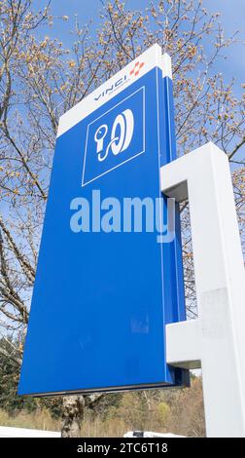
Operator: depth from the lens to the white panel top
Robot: About 3.16 m.
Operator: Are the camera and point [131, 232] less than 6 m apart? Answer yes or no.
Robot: Yes.
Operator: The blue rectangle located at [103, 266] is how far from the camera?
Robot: It's roughly 2.73 m from the lens.
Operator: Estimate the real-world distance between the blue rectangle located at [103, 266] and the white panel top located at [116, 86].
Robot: It comes to 1.06 m.
